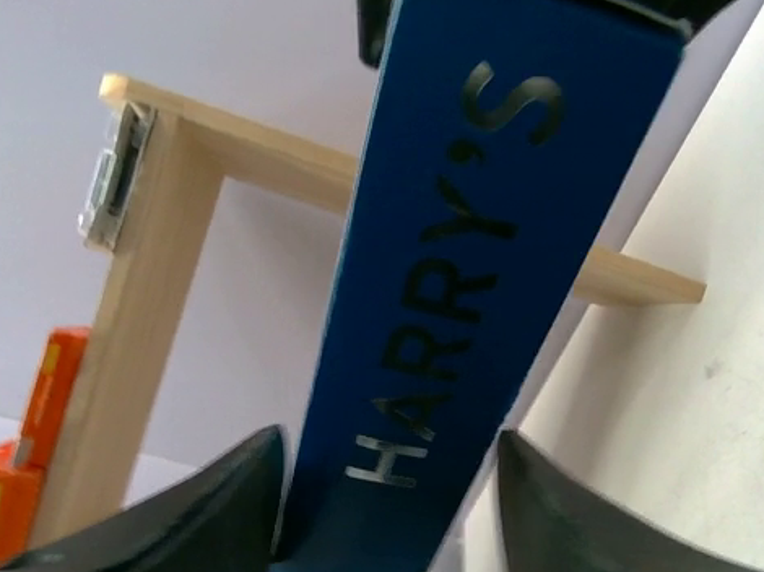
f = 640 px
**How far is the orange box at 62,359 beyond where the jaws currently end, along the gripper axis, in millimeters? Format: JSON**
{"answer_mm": 195}

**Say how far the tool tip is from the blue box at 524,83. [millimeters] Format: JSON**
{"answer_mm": 89}

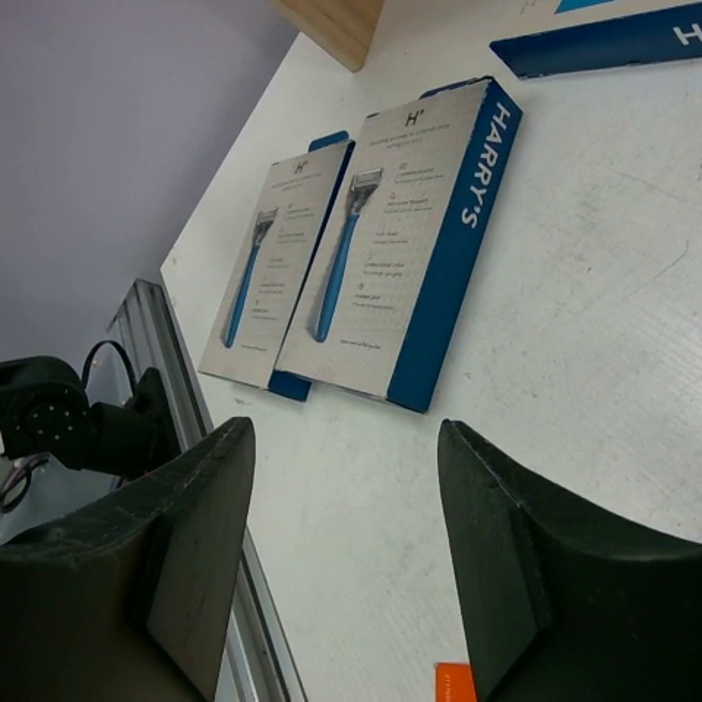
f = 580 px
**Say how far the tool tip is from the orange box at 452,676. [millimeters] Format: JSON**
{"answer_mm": 119}

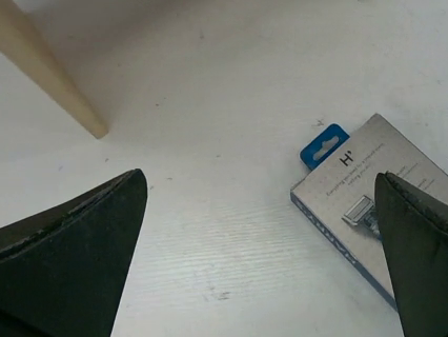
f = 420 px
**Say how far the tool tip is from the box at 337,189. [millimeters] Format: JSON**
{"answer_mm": 220}

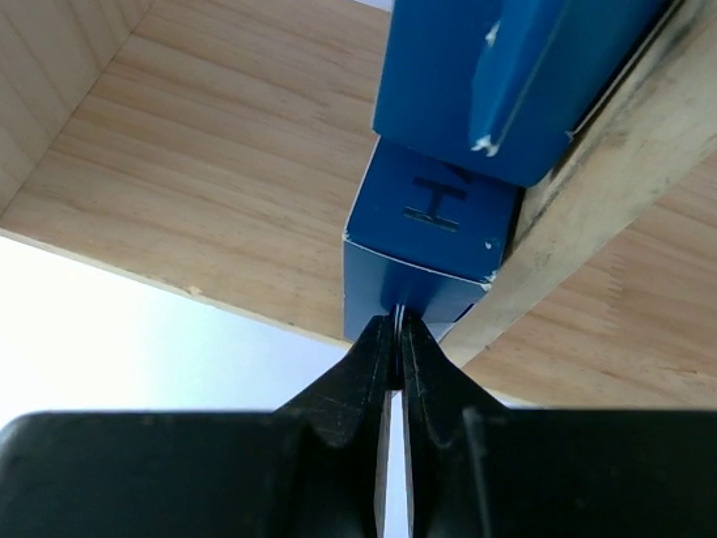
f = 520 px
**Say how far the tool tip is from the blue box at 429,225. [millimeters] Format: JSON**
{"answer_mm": 46}

